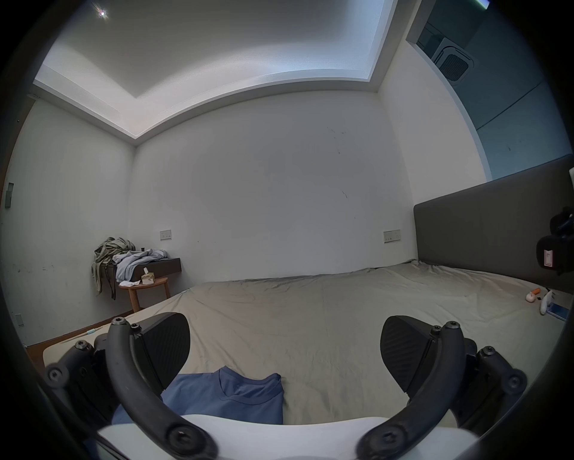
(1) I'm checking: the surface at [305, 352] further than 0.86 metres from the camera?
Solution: No.
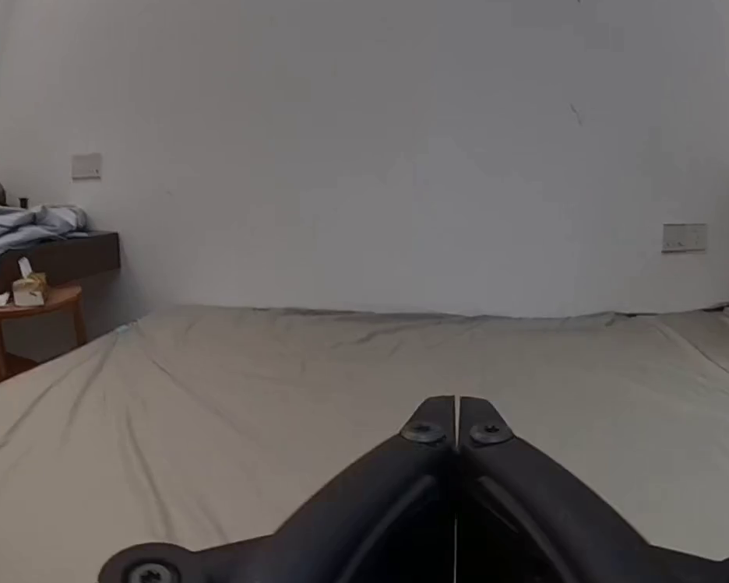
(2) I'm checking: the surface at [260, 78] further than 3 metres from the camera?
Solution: No.
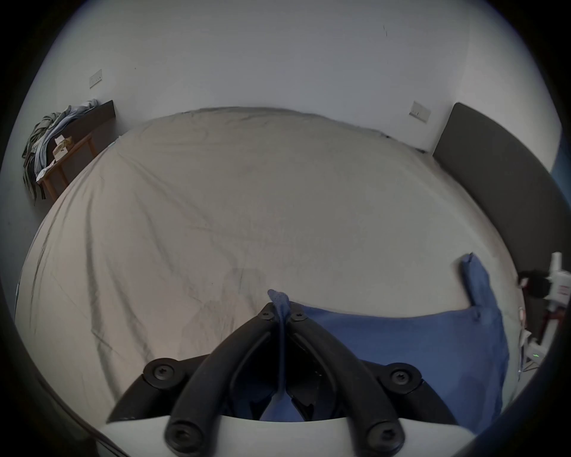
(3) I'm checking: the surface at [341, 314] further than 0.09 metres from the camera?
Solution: Yes.
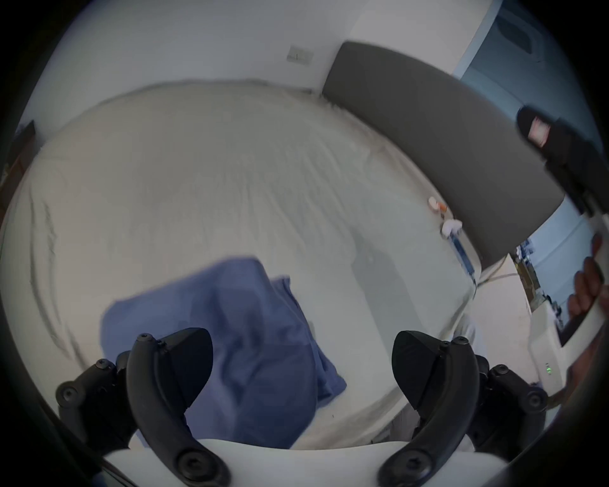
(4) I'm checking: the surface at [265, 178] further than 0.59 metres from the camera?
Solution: No.
